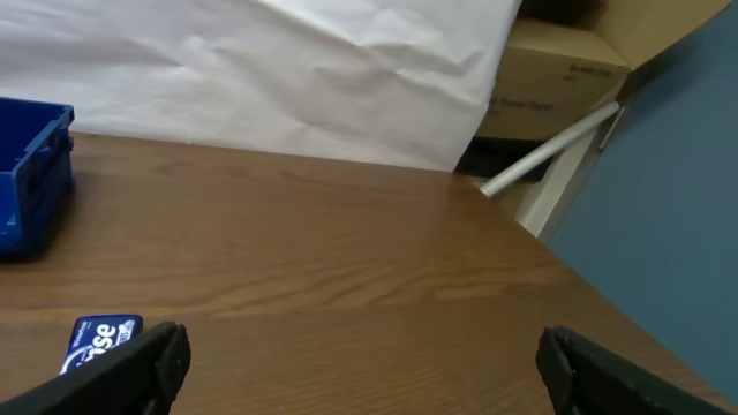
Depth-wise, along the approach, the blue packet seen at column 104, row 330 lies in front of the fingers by 105 mm.
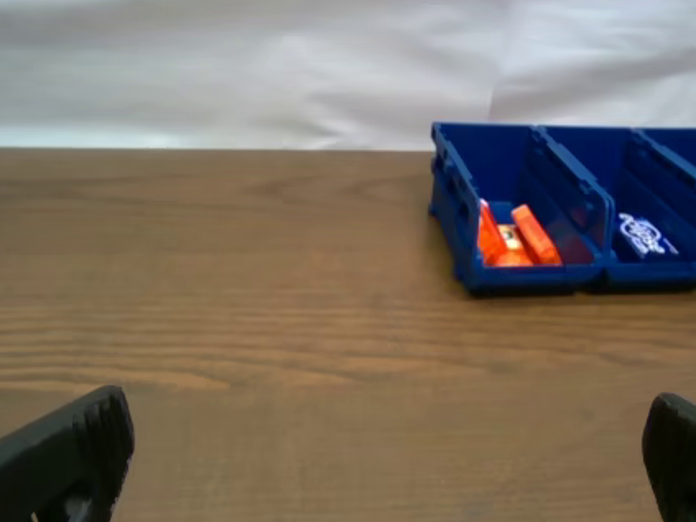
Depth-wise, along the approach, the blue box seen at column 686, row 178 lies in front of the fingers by 347 mm.
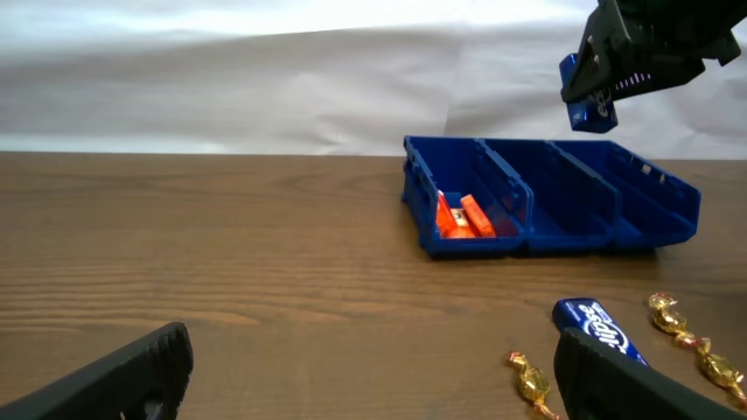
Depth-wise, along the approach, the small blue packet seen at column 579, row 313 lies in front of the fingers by 185 mm.
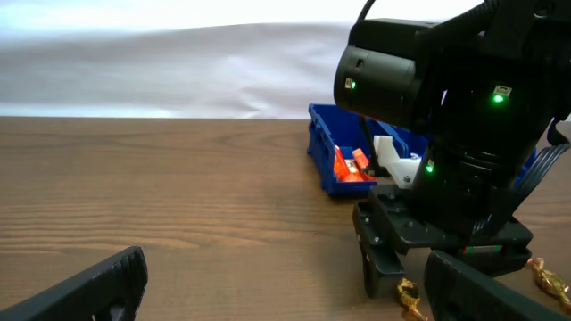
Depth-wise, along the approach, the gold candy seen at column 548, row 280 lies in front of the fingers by 155 mm.
